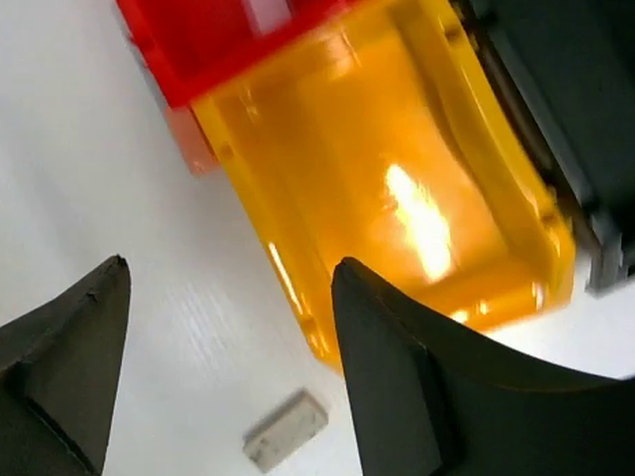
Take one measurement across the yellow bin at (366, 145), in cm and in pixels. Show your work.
Actual span ≈ 11.7 cm
Opposite edges: (266, 250), (507, 123)
Span in the image = sqrt((507 - 266)^2 + (250 - 123)^2) = 272 px
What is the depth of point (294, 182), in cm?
31.8
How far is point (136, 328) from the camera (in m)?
0.35
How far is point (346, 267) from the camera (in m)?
0.14
